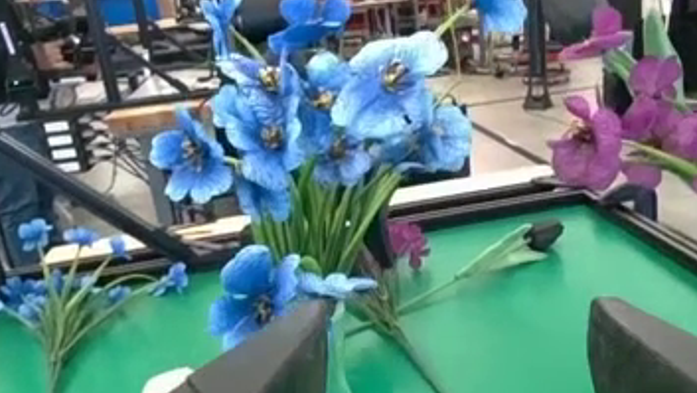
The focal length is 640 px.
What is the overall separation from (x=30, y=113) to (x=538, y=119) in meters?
3.380

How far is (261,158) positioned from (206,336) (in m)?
0.431

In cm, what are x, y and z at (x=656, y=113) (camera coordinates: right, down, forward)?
(13.7, -3.7, 27.5)

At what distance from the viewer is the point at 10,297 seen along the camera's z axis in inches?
27.26

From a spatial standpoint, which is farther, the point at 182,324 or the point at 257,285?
the point at 182,324

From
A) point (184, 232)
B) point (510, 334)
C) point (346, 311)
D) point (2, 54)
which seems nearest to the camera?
point (510, 334)

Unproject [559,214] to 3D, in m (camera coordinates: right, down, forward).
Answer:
(0.266, 0.022, 0.783)

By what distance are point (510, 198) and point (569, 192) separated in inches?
3.08

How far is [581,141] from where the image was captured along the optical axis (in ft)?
0.744

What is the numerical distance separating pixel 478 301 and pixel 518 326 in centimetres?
6.2

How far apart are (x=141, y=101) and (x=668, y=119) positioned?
1.955 meters

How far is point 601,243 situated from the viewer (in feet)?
2.257

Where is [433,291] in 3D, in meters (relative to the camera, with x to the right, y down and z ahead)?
(0.085, 0.094, 0.627)

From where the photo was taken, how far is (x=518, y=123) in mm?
4404

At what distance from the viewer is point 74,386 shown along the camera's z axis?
22.02 inches

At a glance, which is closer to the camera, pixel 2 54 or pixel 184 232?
pixel 184 232

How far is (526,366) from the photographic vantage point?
1.627ft

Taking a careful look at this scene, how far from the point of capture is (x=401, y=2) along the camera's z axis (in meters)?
4.971

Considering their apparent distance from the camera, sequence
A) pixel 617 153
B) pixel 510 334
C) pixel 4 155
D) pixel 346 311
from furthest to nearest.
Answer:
pixel 4 155
pixel 346 311
pixel 510 334
pixel 617 153

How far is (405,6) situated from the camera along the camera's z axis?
4988mm

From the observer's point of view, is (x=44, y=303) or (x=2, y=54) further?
(x=2, y=54)

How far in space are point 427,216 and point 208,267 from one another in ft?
0.891

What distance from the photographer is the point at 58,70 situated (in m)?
2.173
